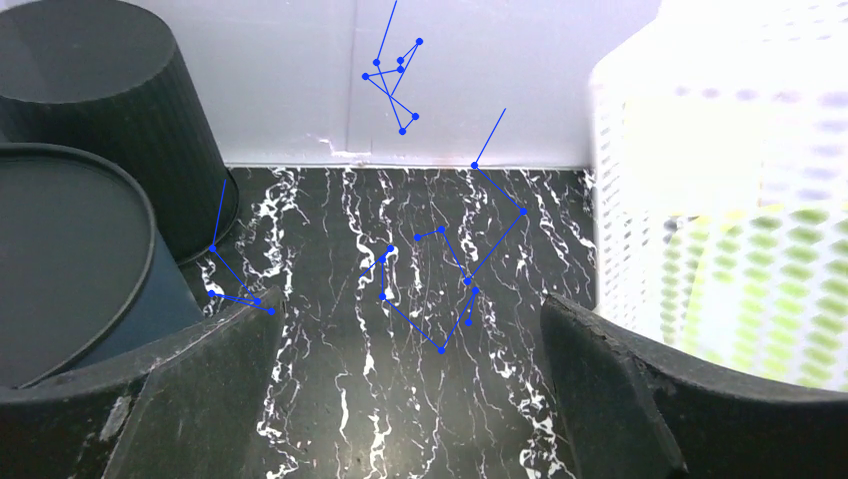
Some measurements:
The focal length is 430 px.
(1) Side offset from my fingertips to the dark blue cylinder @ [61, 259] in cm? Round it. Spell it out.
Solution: Left twenty-seven centimetres.
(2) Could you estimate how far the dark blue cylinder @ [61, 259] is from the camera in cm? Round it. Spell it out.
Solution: Thirty-three centimetres.
